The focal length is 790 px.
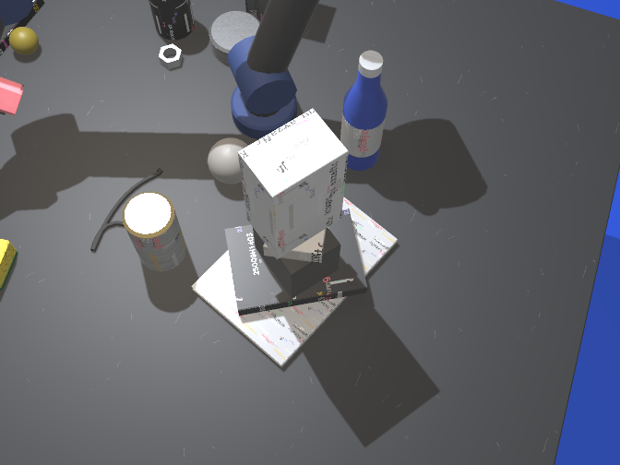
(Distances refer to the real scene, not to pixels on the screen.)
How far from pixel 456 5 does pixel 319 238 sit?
568 millimetres

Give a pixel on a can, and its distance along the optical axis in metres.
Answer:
(231, 31), 1.246 metres

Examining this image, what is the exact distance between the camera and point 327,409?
1038mm

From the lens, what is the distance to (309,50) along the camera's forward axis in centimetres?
127.7

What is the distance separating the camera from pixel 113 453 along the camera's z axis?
1.013 meters

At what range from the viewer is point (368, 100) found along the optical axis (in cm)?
103.6

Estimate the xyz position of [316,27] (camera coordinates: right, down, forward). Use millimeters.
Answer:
(11, -336, 1296)

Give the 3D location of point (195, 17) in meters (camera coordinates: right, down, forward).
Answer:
(-0.187, -0.351, 1.301)

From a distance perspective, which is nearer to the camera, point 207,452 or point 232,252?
point 207,452

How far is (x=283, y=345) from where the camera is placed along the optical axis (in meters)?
1.060

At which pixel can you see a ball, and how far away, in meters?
(23,41), 1.229 meters

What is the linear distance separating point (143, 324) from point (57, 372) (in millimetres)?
124

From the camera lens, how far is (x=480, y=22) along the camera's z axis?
4.282ft

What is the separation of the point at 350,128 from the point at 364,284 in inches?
8.50

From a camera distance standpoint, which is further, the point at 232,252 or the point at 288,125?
the point at 232,252

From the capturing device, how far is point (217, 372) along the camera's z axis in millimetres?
1057

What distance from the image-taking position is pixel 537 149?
120.5cm

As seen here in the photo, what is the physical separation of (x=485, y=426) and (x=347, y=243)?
307mm
